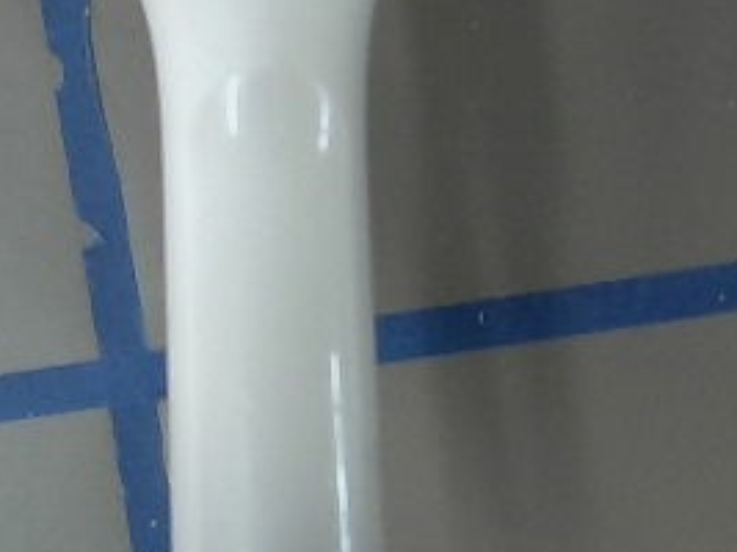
Pixel (4, 100) is how far from the camera?
A: 24.2 cm
B: 11.7 cm
-> A
What's the front-to-back distance from pixel (219, 28) to pixel (575, 136), relative to the camera?
A: 5.5 cm
B: 25.9 cm
C: 11.9 cm
-> C
Are the camera and pixel (429, 462) separated by more than 20 cm?
A: Yes
B: No
-> A
how far away is pixel (445, 550) from the camera in this shot
A: 44.0 cm
B: 27.1 cm
C: 116.3 cm
D: 71.5 cm
-> B
How far into the scene is pixel (592, 249), counting from the camera?
A: 26.3 cm
B: 111.1 cm
C: 228.3 cm
D: 54.1 cm
-> A
What's the depth of pixel (630, 487) in this frame?
A: 27.3 cm
B: 124.6 cm
C: 58.4 cm
-> A
How far would I have to move to get from pixel (429, 462) to pixel (219, 28) in a straight line?
A: 14.6 cm
B: 9.0 cm
C: 5.5 cm
-> A
